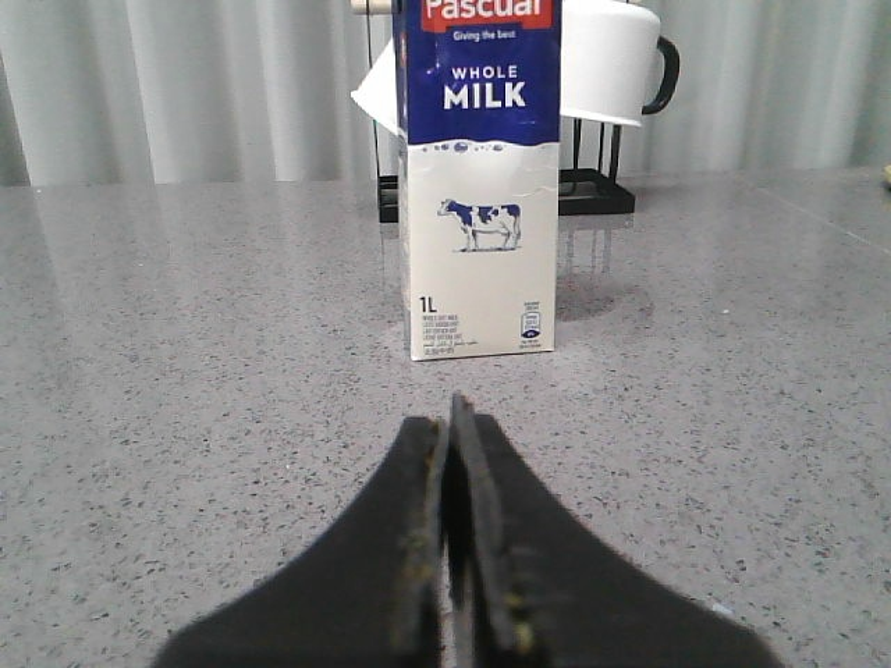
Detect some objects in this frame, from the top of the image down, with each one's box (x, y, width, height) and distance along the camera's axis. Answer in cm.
1. milk carton: [394, 0, 167, 360]; 29.7 cm
2. white mug: [561, 0, 118, 127]; 52.6 cm
3. white mug: [351, 40, 47, 96]; 54.2 cm
4. black metal rack: [377, 118, 258, 105]; 67.0 cm

